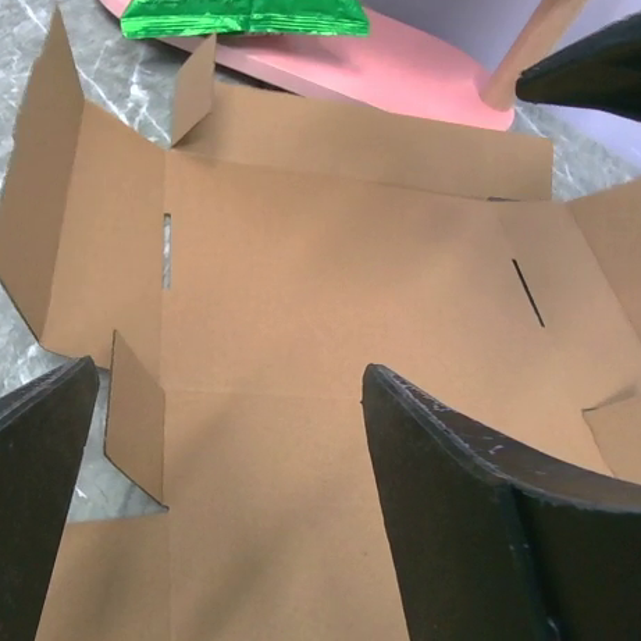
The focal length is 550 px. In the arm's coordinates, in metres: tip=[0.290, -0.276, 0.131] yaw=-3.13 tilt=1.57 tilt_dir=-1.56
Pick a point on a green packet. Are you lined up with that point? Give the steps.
Green packet: at (174, 4)
Where the gripper would land if it went straight down: (170, 514)
Offset right in the picture ≈ -0.042 m
Offset up in the picture ≈ 0.334 m
Picture right, in the arm's axes = (cos(yaw), sin(yaw)) = (cos(-3.13), sin(-3.13)) = (-1.000, -0.012)
Picture up, in the arm's axes = (-sin(yaw), cos(yaw)) = (0.012, -1.000)
Move = offset right * picture right + offset up * picture up = -0.042 * (-1.000, -0.012) + 0.334 * (0.012, -1.000) = (0.046, -0.333) m
New position = tip + move = (0.290, -0.276) + (0.046, -0.333) = (0.336, -0.609) m
Length of the move = sqrt(0.046^2 + (-0.333)^2) = 0.336 m
Lined up (within 0.02 m)? 0.336 >= 0.02, so no
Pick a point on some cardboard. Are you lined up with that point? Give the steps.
Cardboard: at (348, 237)
Where the gripper would land if it went straight down: (170, 514)
Offset right in the picture ≈ 0.100 m
Offset up in the picture ≈ 0.195 m
Picture right, in the arm's axes = (cos(yaw), sin(yaw)) = (cos(-3.13), sin(-3.13)) = (-1.000, -0.012)
Picture up, in the arm's axes = (-sin(yaw), cos(yaw)) = (0.012, -1.000)
Move = offset right * picture right + offset up * picture up = 0.100 * (-1.000, -0.012) + 0.195 * (0.012, -1.000) = (-0.098, -0.196) m
New position = tip + move = (0.290, -0.276) + (-0.098, -0.196) = (0.192, -0.472) m
Length of the move = sqrt((-0.098)^2 + (-0.196)^2) = 0.219 m
Lined up (within 0.02 m)? 0.219 >= 0.02, so no
